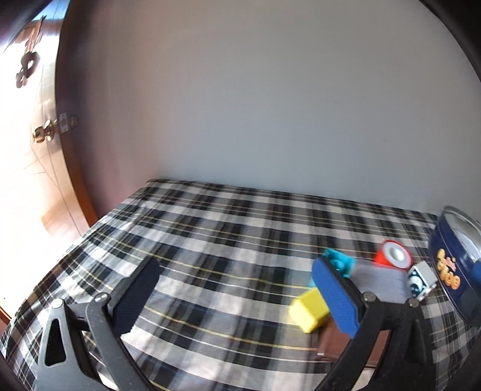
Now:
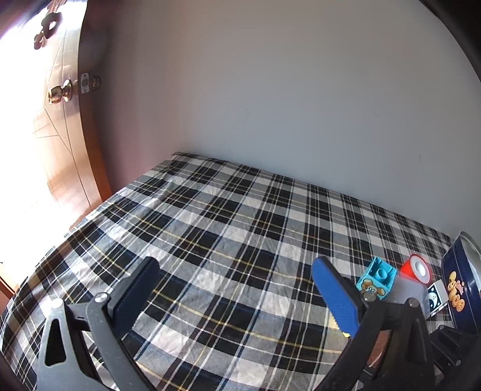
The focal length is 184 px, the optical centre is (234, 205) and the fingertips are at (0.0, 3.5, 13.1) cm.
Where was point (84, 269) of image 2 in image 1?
[72, 285]
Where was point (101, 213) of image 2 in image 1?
[86, 239]
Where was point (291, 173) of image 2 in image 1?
[257, 183]
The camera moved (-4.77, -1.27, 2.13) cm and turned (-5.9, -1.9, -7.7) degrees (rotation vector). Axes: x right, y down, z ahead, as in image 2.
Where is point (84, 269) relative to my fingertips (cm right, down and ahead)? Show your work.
In image 1: (72, 285)
Lens distortion: too large to triangulate
Depth by eye ≈ 14.5 cm
Right of the camera ≈ -16.9 cm
Down from the camera ≈ 7.2 cm
Offset = (right, down, depth) - fingertips = (-16.9, 7.2, 14.5) - (0.0, 3.5, 13.1) = (-16.9, 3.7, 1.4) cm
If I closed now, would that point be between the fingertips? no
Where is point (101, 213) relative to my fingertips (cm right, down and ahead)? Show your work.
In image 1: (86, 239)
Lens distortion: too large to triangulate
Depth by eye ≈ 22.0 cm
Right of the camera ≈ -19.7 cm
Down from the camera ≈ 1.1 cm
Offset = (right, down, depth) - fingertips = (-19.7, 1.1, 22.0) - (0.0, 3.5, 13.1) = (-19.7, -2.4, 8.9) cm
If I closed now, would that point be between the fingertips? no
